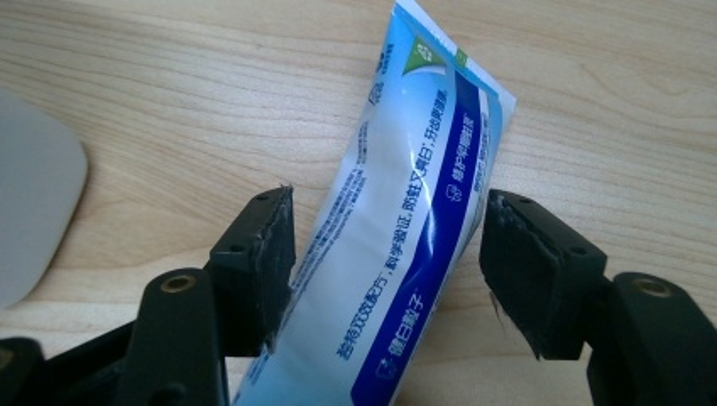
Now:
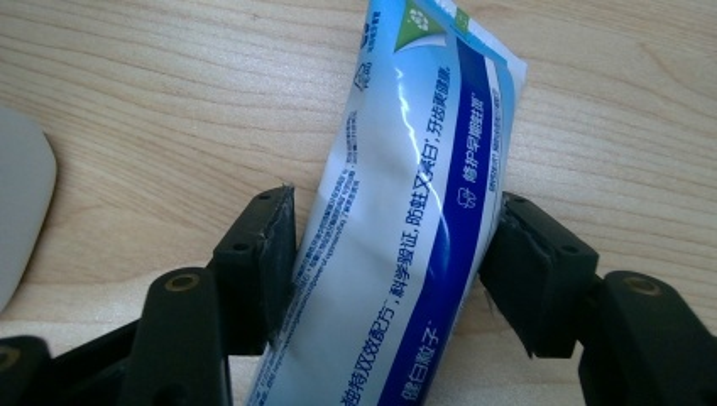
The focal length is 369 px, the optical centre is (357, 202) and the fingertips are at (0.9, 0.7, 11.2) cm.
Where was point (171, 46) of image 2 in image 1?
[188, 70]
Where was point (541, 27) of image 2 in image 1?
[497, 52]
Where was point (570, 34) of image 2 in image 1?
[521, 57]
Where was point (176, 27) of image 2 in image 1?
[193, 55]
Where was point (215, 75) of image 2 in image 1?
[224, 93]
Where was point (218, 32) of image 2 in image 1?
[228, 59]
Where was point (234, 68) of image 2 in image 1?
[240, 87]
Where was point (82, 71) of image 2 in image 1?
[113, 91]
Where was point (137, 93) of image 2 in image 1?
[158, 108]
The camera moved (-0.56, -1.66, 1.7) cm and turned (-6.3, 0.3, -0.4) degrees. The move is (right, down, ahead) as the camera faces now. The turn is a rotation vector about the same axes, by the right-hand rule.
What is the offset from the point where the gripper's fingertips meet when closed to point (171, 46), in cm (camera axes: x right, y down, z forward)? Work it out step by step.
In image 1: (188, 70)
Lens distortion: small
Corrected for the turn = (188, 70) rotated by (6.3, -0.3, 0.4) degrees = (179, 20)
Disparity in y = 20 − 46 = -26 px
Pixels from centre = 20 − 202 = -182 px
Depth = (focal length × move down − pixels from centre × move ahead) ÷ disparity = (369 × (-1.66) − (-182) × 1.7) ÷ (-26) = (-612.54 − (-309.4)) ÷ (-26) = -303.14 ÷ (-26) = 11.7 cm
Right of the camera = (x − centre x) × depth ÷ focal length = (171 − 357) × 11.7 ÷ 369 = -5.9 cm
Down from the camera = (y − centre y) × depth ÷ focal length = (46 − 202) × 11.7 ÷ 369 = -4.9 cm
Offset = (right, down, depth) − fingertips = (-5.9, -4.9, 11.7) − (0.9, 0.7, 11.2) = (-6.8, -5.6, 0.5) cm
Would closing now pinch that exact spot? no
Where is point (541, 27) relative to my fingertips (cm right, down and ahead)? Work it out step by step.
In image 1: (497, 52)
Lens distortion: small
Corrected for the turn = (497, 52) rotated by (6.3, -0.3, 0.4) degrees = (503, 4)
Disparity in x = 503 − 541 = -38 px
Pixels from centre = 503 − 357 = 146 px
Depth = (focal length × move right − pixels from centre × move ahead) ÷ disparity = (369 × (-0.56) − 146 × 1.7) ÷ (-38) = (-206.64 − 248.2) ÷ (-38) = -454.84 ÷ (-38) = 12.0 cm
Right of the camera = (x − centre x) × depth ÷ focal length = (541 − 357) × 12.0 ÷ 369 = 6.0 cm
Down from the camera = (y − centre y) × depth ÷ focal length = (27 − 202) × 12.0 ÷ 369 = -5.7 cm
Offset = (right, down, depth) − fingertips = (6.0, -5.7, 12.0) − (0.9, 0.7, 11.2) = (5.1, -6.4, 0.8) cm
Would closing now pinch that exact spot? no
